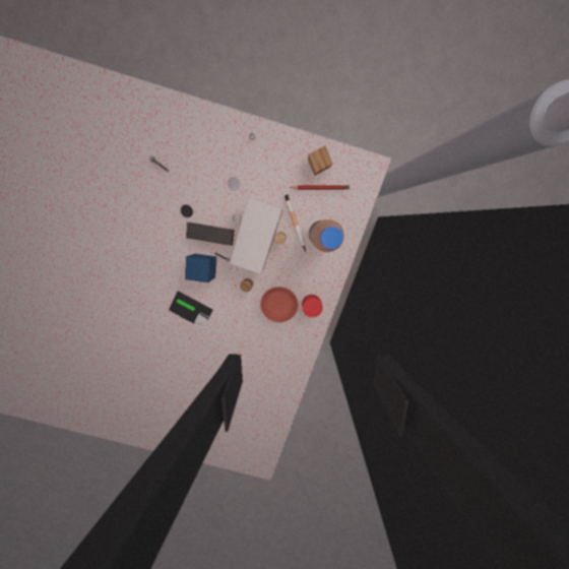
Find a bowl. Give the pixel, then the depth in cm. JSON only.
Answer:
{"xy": [278, 304], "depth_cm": 46.8}

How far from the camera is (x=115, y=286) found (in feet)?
1.561

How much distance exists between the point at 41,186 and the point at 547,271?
0.942 meters

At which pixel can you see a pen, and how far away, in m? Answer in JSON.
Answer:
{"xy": [321, 187], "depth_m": 0.401}

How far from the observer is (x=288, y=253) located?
0.443 m

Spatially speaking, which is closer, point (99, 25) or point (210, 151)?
point (210, 151)

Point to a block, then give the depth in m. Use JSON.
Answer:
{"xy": [256, 235], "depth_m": 0.385}

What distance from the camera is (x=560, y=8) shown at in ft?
3.299

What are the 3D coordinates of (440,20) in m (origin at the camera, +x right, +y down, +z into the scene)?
(0.720, -1.218, 1.033)

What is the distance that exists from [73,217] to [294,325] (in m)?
0.491

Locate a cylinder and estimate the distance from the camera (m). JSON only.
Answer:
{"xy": [280, 238], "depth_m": 0.387}

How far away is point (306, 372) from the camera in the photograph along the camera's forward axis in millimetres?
515

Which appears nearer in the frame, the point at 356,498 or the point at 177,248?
the point at 177,248

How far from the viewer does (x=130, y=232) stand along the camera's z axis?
444 mm

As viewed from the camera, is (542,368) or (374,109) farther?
(374,109)

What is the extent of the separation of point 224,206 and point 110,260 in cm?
26.6

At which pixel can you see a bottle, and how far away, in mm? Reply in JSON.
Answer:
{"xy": [327, 236], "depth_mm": 307}

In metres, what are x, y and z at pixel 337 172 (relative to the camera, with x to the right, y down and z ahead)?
(0.096, -0.201, 0.400)

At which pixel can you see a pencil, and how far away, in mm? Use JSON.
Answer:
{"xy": [295, 222], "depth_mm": 419}

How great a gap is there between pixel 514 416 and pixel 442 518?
0.268 m

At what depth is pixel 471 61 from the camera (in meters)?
1.068

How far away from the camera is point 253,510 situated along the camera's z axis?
197.0 centimetres

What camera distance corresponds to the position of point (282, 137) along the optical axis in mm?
389
